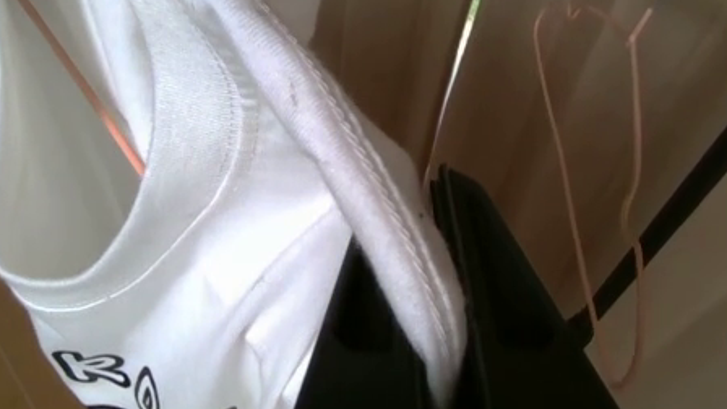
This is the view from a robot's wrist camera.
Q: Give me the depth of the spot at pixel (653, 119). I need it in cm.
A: 63.6
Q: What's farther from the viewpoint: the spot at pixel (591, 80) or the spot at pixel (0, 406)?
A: spot at pixel (0, 406)
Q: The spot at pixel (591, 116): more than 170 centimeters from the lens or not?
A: no
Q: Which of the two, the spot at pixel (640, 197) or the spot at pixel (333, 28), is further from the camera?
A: spot at pixel (333, 28)
